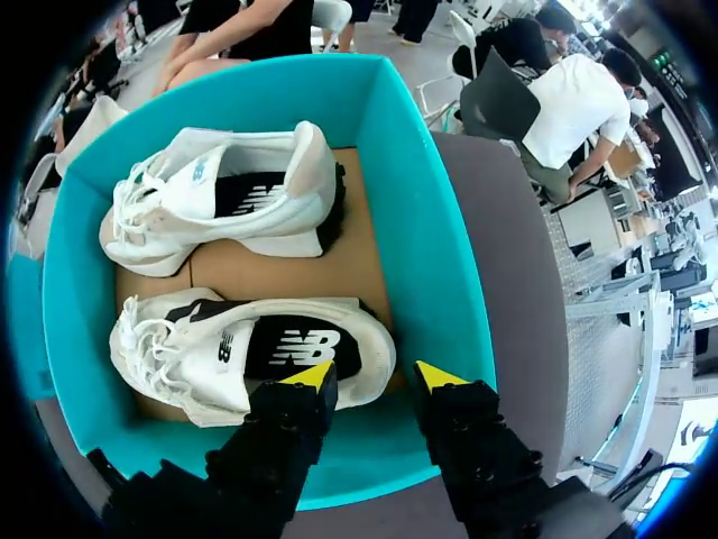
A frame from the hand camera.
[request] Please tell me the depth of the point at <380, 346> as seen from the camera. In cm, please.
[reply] 14.3 cm
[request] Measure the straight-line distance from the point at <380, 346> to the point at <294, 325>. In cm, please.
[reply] 7.6 cm
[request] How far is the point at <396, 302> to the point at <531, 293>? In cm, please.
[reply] 22.8 cm
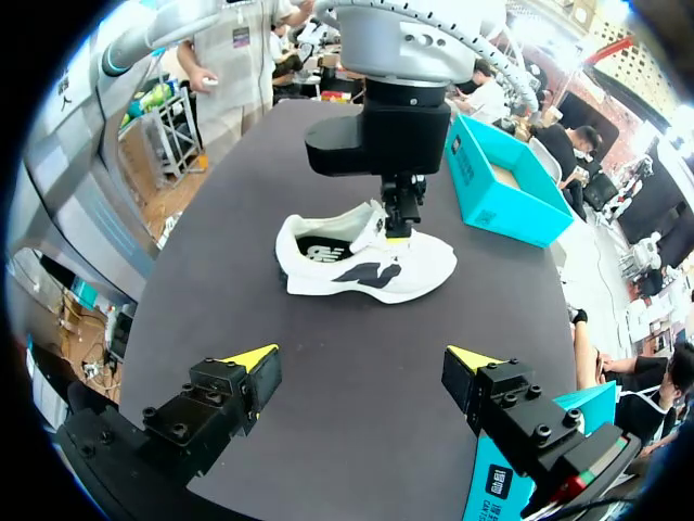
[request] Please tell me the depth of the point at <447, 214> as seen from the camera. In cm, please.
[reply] 49.2 cm
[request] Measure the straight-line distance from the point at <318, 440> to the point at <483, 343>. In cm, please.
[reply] 31.2 cm
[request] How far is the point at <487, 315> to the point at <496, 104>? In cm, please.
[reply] 216.5 cm
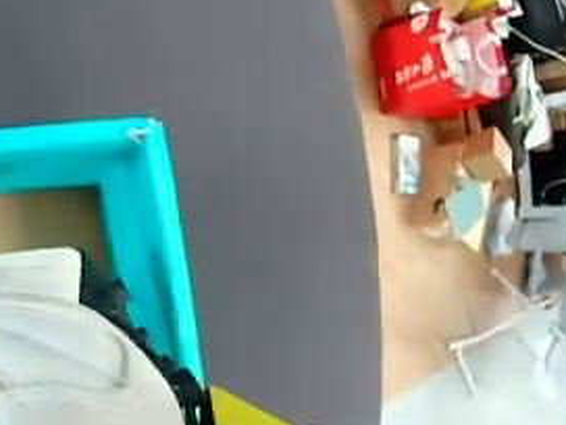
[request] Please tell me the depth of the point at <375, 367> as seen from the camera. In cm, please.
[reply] 40.3 cm
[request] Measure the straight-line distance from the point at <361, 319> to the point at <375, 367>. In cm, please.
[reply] 5.6 cm
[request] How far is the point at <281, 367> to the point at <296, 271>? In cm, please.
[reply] 7.9 cm
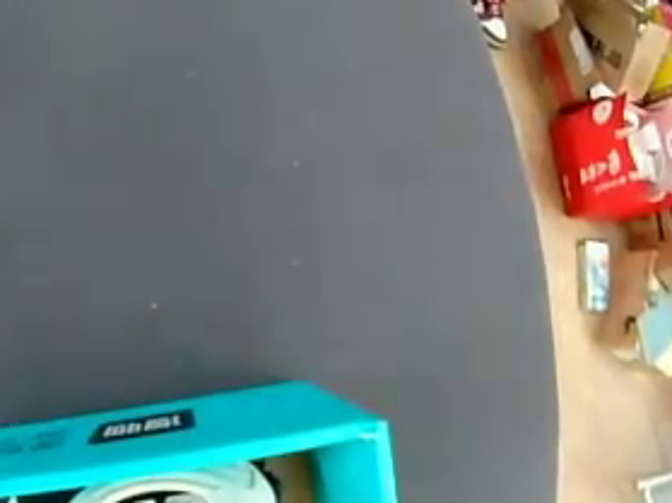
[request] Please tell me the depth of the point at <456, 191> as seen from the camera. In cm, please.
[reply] 40.7 cm
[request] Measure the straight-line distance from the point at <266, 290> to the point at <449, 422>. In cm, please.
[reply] 17.7 cm
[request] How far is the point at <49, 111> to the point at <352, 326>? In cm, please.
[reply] 26.8 cm
